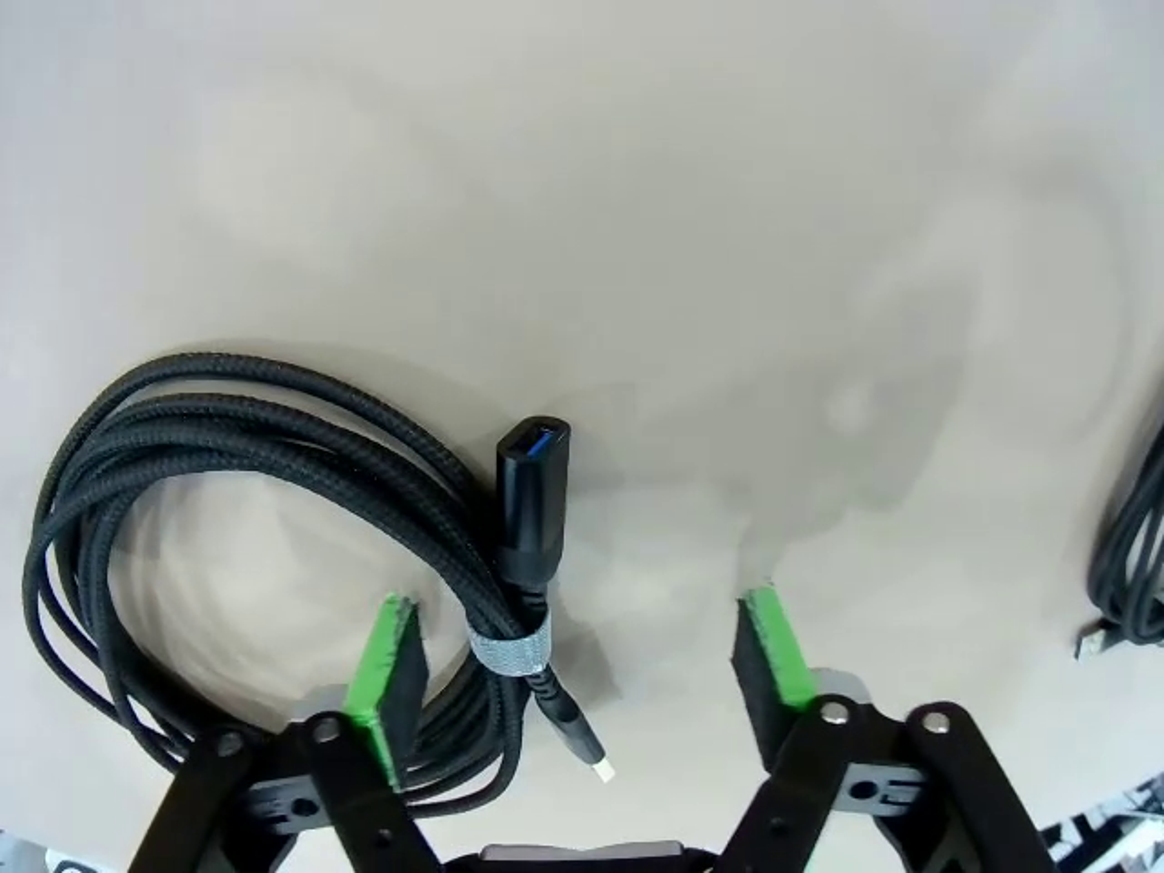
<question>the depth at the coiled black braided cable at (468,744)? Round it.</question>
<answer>6 inches</answer>
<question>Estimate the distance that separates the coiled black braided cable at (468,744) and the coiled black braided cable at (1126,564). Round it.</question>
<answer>9 inches</answer>
